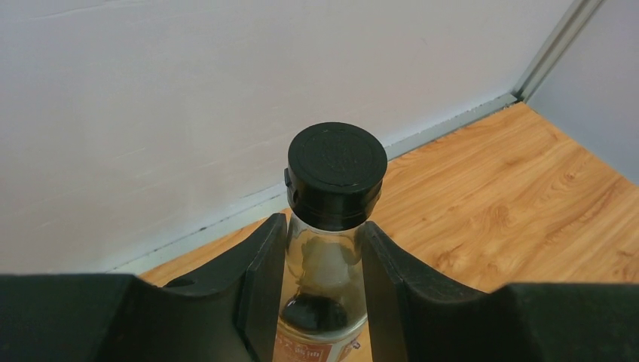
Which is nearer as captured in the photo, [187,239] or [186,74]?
[186,74]

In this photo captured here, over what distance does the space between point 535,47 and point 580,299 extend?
659 mm

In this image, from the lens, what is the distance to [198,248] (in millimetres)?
344

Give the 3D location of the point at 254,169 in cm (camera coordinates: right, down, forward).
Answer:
(-7.7, -1.6, 35.3)

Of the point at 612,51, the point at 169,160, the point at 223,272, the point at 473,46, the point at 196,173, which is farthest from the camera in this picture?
the point at 612,51

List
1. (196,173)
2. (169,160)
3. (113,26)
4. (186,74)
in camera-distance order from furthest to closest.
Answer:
(196,173) → (169,160) → (186,74) → (113,26)

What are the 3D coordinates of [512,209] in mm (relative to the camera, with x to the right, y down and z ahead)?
(248, 33, 430)

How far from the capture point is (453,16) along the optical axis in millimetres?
360

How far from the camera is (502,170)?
0.473 meters

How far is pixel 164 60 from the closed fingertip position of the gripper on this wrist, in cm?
16.0

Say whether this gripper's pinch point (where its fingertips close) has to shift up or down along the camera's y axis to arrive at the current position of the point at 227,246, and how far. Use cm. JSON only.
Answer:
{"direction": "down", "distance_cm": 4.8}

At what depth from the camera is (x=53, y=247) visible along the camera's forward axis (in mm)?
273

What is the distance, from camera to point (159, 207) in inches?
12.23

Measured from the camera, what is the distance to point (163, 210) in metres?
0.318

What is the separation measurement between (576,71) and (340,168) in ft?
2.134

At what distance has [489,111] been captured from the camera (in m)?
0.580

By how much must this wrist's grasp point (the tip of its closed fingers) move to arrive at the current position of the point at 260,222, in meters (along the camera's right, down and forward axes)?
(-0.074, 0.025, 0.224)

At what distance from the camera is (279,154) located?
0.359 meters

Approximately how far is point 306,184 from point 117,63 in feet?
0.582

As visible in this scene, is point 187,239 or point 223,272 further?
point 187,239

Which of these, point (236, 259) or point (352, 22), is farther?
point (352, 22)

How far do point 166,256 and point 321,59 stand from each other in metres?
0.255

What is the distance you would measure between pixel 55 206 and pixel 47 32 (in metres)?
0.137

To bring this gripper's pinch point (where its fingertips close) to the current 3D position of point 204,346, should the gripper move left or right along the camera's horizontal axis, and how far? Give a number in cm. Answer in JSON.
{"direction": "left", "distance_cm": 2.0}

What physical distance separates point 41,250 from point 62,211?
0.049 metres

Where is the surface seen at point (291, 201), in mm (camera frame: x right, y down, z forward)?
(-11, 6, 110)

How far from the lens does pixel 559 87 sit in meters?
0.584
